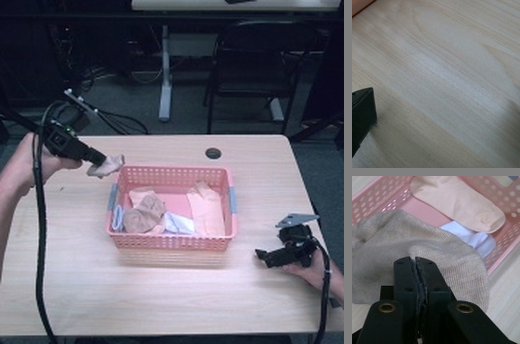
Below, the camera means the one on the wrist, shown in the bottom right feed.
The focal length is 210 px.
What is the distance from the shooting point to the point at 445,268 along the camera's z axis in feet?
0.428

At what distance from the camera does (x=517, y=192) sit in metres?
0.378

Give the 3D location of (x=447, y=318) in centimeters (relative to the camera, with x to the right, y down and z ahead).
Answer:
(0.4, 2.0, 7.5)

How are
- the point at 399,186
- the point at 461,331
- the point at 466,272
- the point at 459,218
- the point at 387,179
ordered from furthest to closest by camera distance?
the point at 459,218, the point at 399,186, the point at 387,179, the point at 466,272, the point at 461,331

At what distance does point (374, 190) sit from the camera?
1.024ft

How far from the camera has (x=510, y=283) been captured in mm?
404

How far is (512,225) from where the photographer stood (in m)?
0.414

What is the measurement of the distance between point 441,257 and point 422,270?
0.035 m

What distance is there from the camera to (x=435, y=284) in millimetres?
88

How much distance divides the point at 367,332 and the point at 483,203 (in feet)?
1.310

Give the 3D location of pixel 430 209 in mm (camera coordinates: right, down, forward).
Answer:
(-12, -94, 399)

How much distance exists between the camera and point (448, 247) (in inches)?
5.85

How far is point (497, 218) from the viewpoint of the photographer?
41.9cm

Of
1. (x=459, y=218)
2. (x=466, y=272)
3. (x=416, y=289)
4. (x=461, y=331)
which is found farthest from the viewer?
(x=459, y=218)

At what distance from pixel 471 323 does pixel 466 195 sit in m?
0.381

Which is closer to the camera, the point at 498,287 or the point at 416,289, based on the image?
the point at 416,289

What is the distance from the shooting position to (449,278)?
0.130 meters

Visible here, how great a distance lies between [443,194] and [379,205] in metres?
0.125

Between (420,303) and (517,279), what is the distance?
0.357 m

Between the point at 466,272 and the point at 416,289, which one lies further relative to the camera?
the point at 466,272

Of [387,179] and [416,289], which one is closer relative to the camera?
[416,289]

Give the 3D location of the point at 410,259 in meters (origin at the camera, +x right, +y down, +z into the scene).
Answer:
(-0.015, -0.001, 0.123)

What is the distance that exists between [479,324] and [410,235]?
0.096 m
